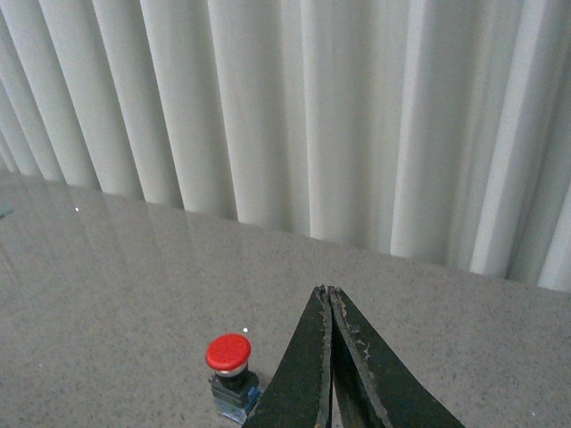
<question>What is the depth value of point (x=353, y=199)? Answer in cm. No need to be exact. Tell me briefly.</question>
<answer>Close to 59 cm.</answer>
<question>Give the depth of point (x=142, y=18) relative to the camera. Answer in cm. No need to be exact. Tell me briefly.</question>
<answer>About 61 cm.</answer>
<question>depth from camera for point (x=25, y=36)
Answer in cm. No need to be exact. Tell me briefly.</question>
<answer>Its depth is about 73 cm.</answer>
